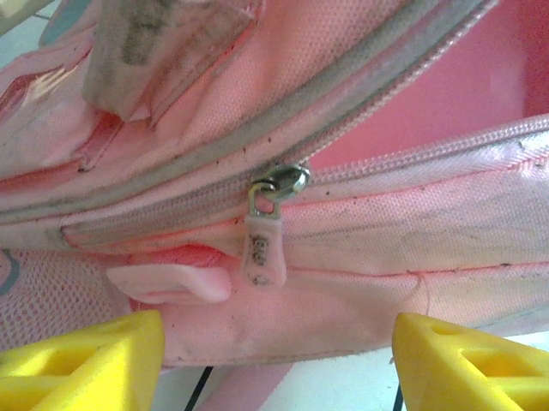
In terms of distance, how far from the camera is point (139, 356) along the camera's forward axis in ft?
0.257

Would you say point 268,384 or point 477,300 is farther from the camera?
point 268,384

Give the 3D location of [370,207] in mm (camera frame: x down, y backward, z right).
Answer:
(0, -84, 24)

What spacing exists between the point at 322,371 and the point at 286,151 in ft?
0.483

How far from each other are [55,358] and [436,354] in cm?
8.1

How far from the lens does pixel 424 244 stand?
85mm

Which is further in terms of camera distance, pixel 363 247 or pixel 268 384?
pixel 268 384

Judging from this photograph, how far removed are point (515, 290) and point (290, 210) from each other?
6.7 cm

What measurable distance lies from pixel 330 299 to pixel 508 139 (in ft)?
0.203

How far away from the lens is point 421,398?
7.9cm

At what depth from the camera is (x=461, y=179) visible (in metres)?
0.081

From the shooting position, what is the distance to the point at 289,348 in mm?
110

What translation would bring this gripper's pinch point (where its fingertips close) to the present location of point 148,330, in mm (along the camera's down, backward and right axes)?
(-4, 10, -32)

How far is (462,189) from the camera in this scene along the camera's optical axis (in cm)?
8.1

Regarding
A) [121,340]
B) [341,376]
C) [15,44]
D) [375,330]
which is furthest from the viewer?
[15,44]

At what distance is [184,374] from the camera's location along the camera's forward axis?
18.8 centimetres

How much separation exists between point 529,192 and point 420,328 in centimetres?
4.1

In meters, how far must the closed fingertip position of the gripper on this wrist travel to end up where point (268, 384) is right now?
0.109

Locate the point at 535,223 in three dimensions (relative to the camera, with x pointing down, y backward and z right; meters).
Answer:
(0.004, -0.083, 0.065)

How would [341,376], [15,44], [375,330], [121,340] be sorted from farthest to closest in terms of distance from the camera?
[15,44], [341,376], [375,330], [121,340]

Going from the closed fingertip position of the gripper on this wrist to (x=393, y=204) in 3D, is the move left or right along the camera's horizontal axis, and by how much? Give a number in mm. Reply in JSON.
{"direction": "right", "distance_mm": 28}

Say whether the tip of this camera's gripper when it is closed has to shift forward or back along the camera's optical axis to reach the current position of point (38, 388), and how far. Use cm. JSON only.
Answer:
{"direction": "back", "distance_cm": 3.5}

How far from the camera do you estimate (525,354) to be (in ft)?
0.226

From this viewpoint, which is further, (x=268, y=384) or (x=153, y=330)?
(x=268, y=384)

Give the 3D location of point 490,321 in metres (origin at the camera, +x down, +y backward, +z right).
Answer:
(0.033, -0.097, 0.063)

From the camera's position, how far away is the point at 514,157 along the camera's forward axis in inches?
3.09
